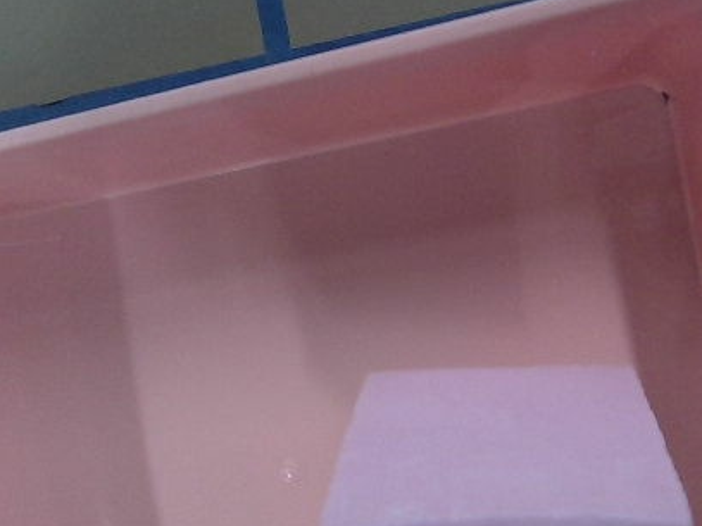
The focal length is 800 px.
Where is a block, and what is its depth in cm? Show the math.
Position in the image: (502, 497)
Edge pixels: (328, 496), (685, 496)
Apparent size = 685 - 328 = 357 px
True size ≈ 5.8 cm
Distance = focal length · true size / apparent size = 800 · 5.8 / 357 = 13.0 cm
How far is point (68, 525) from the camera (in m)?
0.310
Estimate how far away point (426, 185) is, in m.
0.274
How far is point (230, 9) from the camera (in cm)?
29.1
